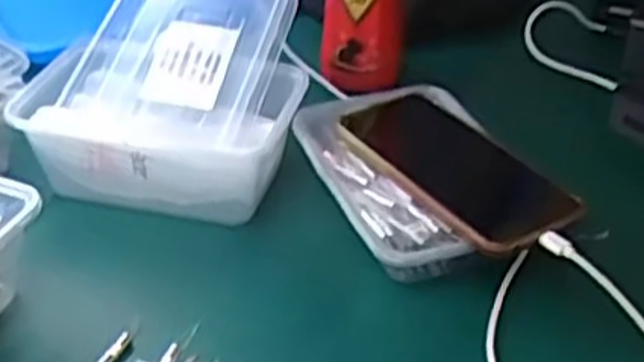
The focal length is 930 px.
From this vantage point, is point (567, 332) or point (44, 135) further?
point (44, 135)

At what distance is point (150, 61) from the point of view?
65.0cm

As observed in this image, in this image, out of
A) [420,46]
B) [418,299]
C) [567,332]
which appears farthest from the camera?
[420,46]

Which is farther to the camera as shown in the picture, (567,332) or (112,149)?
(112,149)

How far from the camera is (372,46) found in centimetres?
71.5

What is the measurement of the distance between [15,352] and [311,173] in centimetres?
20.4

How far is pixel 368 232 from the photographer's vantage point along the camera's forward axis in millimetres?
548

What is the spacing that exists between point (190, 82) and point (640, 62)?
15.06 inches

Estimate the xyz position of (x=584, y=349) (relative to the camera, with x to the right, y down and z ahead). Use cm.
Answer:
(13.7, 8.8, 48.5)

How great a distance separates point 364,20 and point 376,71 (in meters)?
0.043

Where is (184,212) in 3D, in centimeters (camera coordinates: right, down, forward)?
(-8.8, 2.0, 59.9)

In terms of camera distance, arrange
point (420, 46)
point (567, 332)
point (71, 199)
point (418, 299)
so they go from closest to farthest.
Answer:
point (567, 332) < point (418, 299) < point (71, 199) < point (420, 46)

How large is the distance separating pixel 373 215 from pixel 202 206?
0.365 feet

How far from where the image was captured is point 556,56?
2.471 ft

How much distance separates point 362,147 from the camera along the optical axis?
1.959ft

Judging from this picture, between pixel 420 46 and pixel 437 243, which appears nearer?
pixel 437 243

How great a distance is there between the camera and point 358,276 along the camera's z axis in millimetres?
555

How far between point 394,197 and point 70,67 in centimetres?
24.8

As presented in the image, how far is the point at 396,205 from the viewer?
56.5 cm

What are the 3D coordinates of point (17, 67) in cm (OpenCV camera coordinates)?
(-19.9, -7.5, 61.6)

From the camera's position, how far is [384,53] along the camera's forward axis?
2.352 ft

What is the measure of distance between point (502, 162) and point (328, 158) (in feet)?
0.377

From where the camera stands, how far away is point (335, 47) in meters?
0.722
